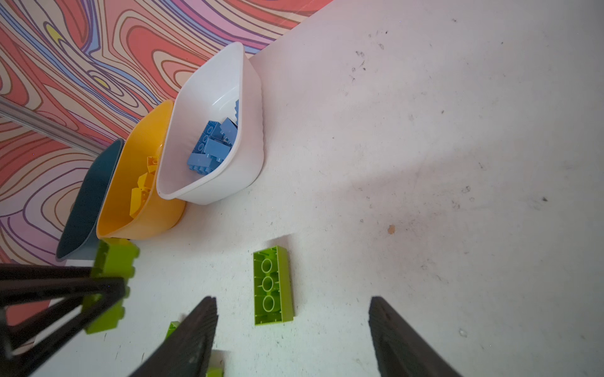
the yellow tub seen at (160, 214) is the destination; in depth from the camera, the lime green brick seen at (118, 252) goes farther
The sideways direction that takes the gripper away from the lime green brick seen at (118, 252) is right.
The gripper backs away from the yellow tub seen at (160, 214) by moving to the right.
